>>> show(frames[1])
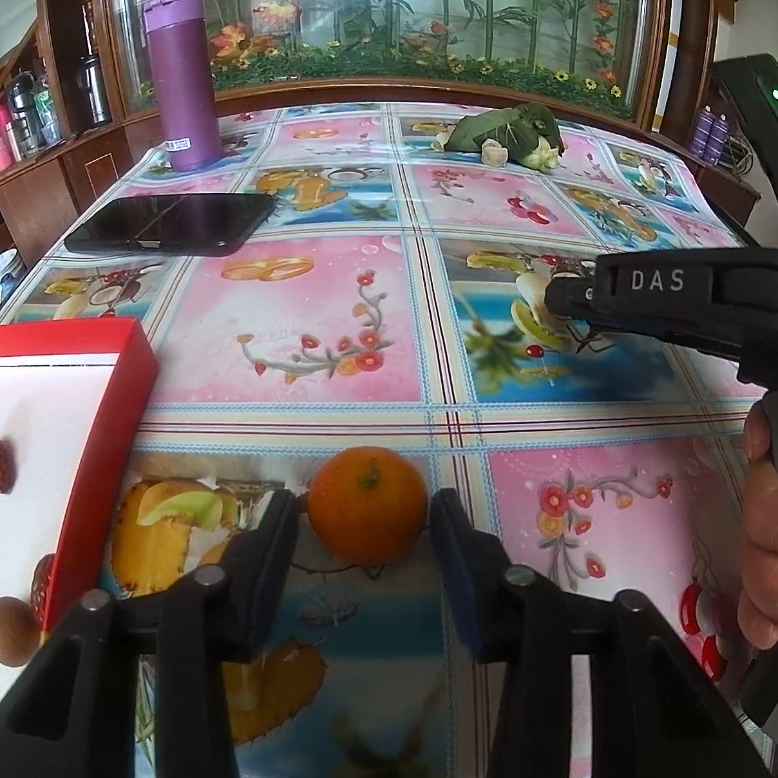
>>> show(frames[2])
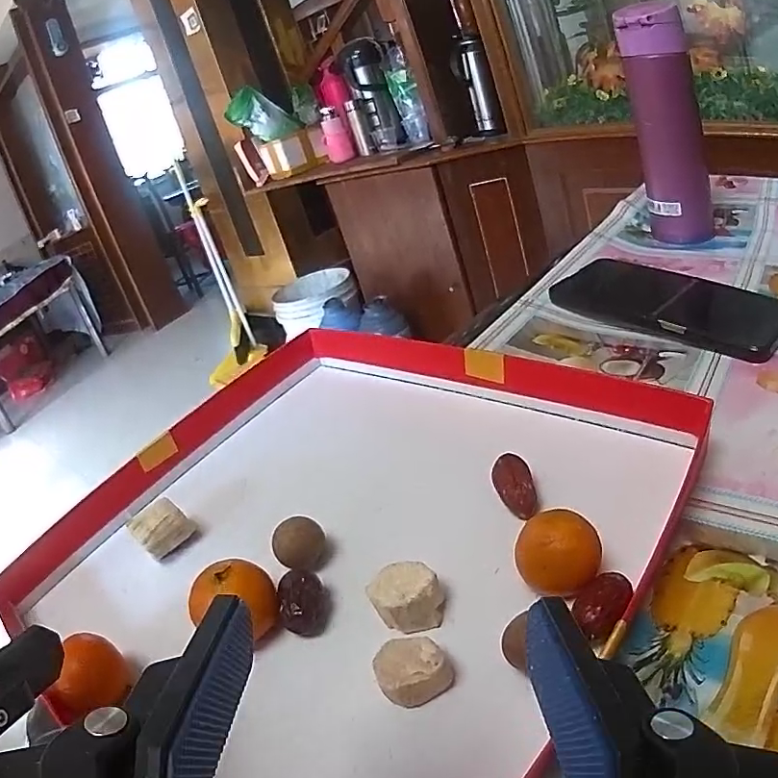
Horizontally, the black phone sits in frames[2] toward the right.
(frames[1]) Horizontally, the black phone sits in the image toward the left.
